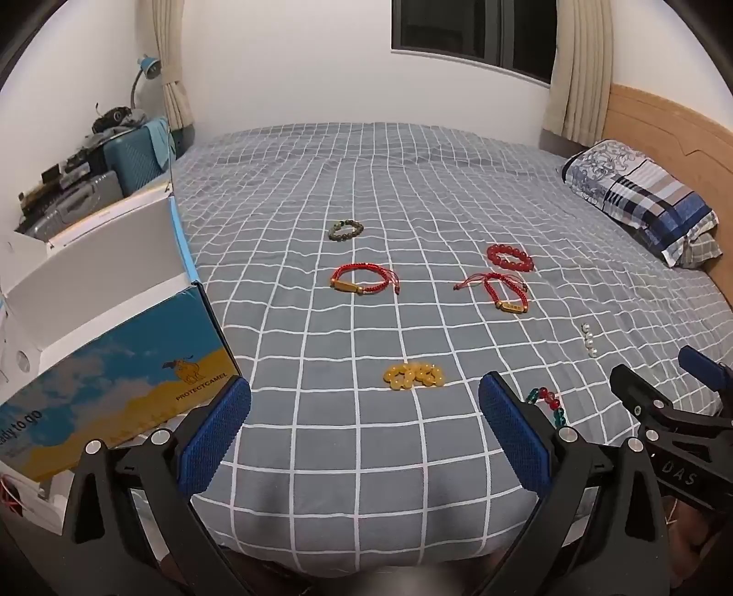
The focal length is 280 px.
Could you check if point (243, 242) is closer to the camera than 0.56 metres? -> yes
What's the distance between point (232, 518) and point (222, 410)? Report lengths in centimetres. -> 14.9
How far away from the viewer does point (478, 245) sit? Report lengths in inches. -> 17.0
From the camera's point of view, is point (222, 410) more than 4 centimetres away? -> yes
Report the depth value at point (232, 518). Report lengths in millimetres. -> 147
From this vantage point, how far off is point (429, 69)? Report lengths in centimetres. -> 90.3
